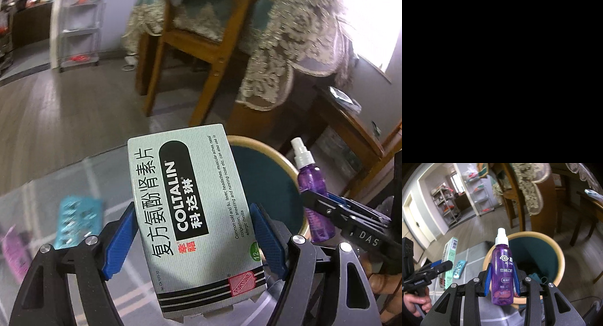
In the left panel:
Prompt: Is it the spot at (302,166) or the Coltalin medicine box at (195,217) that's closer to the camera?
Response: Looks like the Coltalin medicine box at (195,217).

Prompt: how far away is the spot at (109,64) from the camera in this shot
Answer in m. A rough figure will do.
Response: Around 1.11 m.

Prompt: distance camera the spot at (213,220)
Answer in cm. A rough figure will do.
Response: Approximately 10 cm.

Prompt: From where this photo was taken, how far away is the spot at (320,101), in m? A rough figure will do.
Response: 0.51 m from the camera.

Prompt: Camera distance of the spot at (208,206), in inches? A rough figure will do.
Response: It's about 4 in away.

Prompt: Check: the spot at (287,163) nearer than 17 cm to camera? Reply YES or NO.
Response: NO

